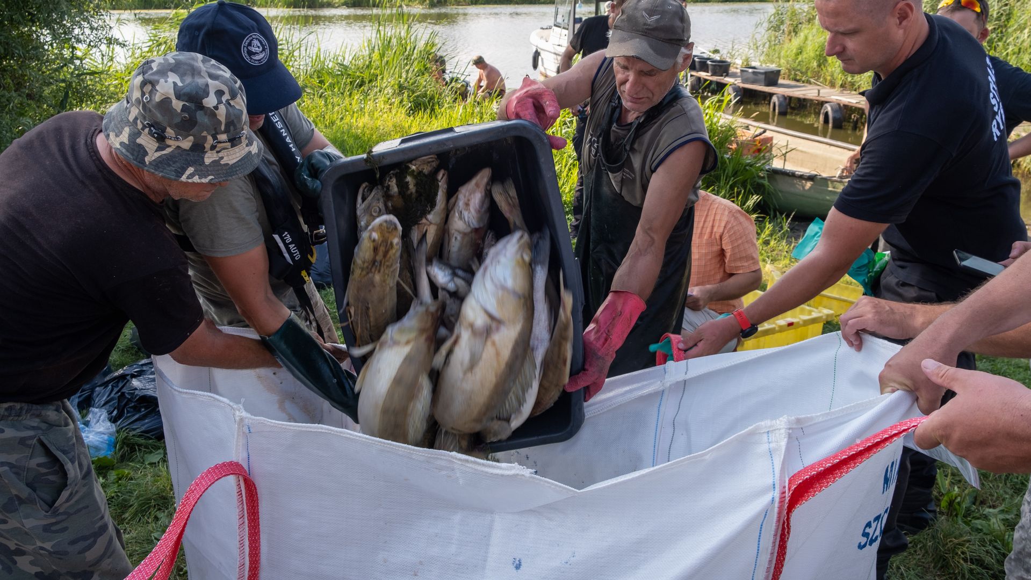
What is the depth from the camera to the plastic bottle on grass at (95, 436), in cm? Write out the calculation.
Edges: (90, 408), (109, 456)
Physical size across the line of sight ~ 21.6 cm
Size in pixels = sqrt((109 - 90)**2 + (456 - 408)**2) = 52 px
Focal length ~ 700 px
Distance = focal length * physical size / size in pixels = 700 * 21.6 / 52 = 290.8 cm
